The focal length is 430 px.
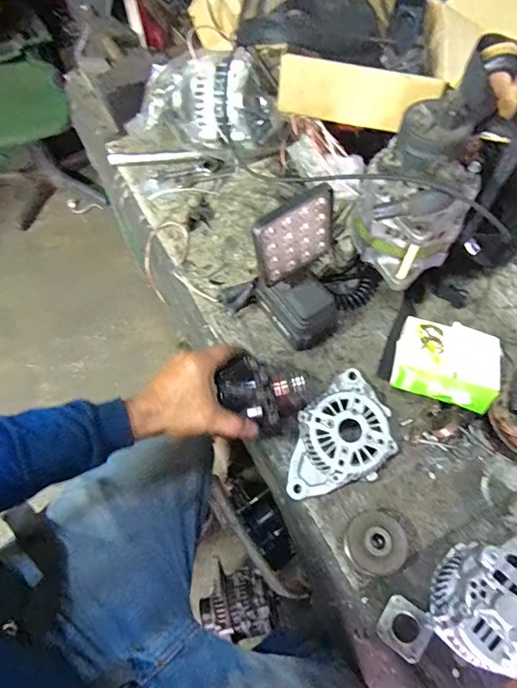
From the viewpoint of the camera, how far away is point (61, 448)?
0.42 metres

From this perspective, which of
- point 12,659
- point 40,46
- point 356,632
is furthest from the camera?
point 40,46

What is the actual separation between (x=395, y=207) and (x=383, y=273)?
0.15 m

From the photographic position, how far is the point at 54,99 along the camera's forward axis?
132.0 cm

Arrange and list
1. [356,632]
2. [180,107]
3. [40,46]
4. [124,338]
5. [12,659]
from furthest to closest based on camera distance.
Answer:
[40,46]
[124,338]
[180,107]
[356,632]
[12,659]

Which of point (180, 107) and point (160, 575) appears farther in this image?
point (180, 107)

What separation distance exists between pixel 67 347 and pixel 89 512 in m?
0.87

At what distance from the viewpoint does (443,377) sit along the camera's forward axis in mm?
536

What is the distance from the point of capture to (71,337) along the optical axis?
1288mm

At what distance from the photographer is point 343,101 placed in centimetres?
55.5

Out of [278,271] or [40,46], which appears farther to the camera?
[40,46]

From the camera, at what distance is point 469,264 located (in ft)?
2.28

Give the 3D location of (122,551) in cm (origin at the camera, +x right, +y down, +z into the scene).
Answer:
(-15.9, 24.3, 49.8)

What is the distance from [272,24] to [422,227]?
32.5cm

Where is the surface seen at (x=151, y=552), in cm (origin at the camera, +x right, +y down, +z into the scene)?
(-12.8, 24.9, 50.9)

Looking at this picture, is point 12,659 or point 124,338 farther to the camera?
point 124,338

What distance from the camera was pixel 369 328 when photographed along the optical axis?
647mm

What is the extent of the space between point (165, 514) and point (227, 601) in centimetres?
42.9

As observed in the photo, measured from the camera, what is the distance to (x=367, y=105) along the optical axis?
54.6cm

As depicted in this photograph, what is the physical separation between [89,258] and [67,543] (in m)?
1.12

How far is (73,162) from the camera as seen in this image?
1575mm

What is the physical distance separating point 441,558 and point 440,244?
397mm

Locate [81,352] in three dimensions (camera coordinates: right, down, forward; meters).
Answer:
(-0.527, 0.024, 1.271)
